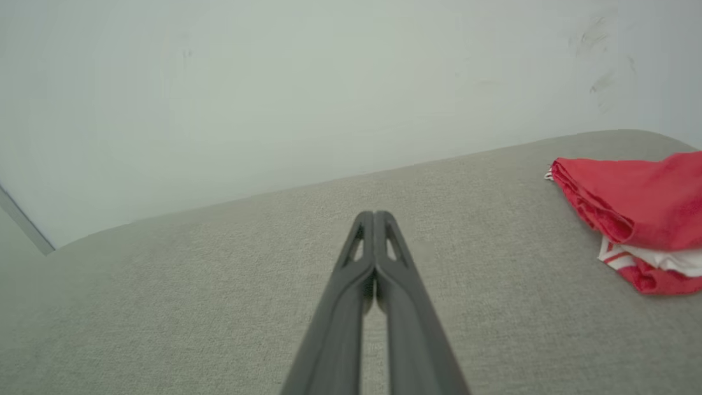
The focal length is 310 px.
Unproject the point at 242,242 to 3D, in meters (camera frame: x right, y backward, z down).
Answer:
(-0.137, -0.403, 0.056)

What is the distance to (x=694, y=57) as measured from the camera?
1.591ft

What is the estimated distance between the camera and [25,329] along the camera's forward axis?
1.235ft

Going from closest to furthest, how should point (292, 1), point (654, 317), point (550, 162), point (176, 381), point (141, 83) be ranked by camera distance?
point (654, 317), point (176, 381), point (550, 162), point (292, 1), point (141, 83)

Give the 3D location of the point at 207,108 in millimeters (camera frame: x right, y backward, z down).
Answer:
(-303, -682, -189)

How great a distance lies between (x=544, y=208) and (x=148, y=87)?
0.77 metres

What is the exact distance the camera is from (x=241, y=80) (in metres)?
0.64

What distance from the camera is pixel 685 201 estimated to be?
209 mm

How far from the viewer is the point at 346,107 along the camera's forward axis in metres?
0.63

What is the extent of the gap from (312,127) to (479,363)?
559 millimetres

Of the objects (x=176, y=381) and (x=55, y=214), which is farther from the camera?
(x=55, y=214)

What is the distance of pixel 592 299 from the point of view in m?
0.21

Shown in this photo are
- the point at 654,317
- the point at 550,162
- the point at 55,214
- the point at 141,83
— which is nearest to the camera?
the point at 654,317

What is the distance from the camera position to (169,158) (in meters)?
0.76

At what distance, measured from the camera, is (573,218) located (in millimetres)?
277

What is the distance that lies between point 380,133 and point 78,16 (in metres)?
0.64

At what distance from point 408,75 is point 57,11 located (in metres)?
0.71

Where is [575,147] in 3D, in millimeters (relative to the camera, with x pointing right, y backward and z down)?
(306, -404, -69)

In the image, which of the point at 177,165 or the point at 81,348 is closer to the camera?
the point at 81,348

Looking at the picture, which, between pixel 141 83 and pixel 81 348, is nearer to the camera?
pixel 81 348

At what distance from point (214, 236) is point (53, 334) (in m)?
0.20

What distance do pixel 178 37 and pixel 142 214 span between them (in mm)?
483

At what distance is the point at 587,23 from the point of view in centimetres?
49.5
